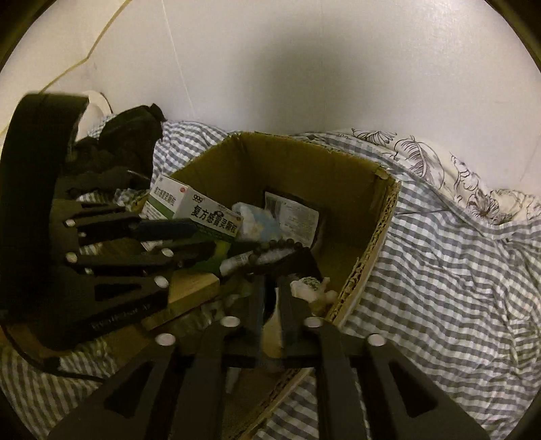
<question>Find the distance between the checked bedsheet at 440,271 and the camera. (in millimeters) Digits only.</question>
<answer>231</answer>
<question>Measure how far the checked bedsheet at 440,271 and the spot at 337,100 are from each other. (in millimeters) Digits only.</question>
<answer>316</answer>
<question>More than 110 mm between the camera and the spot at 345,270? Yes or no?</question>
<answer>yes</answer>
<question>Of the spot at 258,344 and the spot at 151,132, which lies nearer to the camera?</question>
<answer>spot at 258,344</answer>
<question>Assess if the spot at 234,221 is at a larger distance from the camera than the spot at 337,100. Yes or no?</question>
<answer>no</answer>
<question>Please tell me the depth of the spot at 421,144 as seen from the camera. (in millimeters) Digits only.</question>
<answer>225</answer>
<question>how far the spot at 234,221 from the spot at 420,172
(in millimeters) Digits only.</question>
<answer>269</answer>
